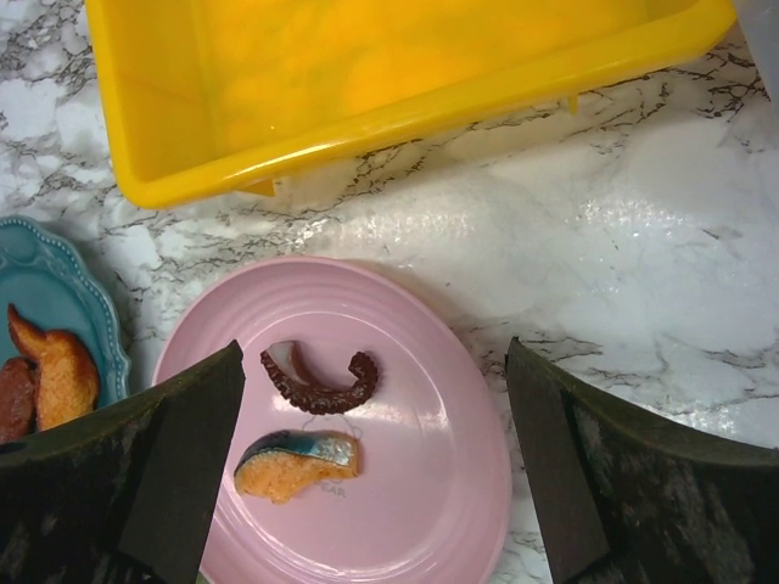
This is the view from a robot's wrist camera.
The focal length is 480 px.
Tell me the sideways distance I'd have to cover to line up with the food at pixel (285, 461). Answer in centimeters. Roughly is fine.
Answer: 5 centimeters left
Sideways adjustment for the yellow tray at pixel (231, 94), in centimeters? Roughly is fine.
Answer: 8 centimeters left
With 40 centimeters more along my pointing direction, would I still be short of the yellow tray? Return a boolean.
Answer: false
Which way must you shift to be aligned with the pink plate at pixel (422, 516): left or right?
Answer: right
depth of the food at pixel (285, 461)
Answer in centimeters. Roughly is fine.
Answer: 25 centimeters
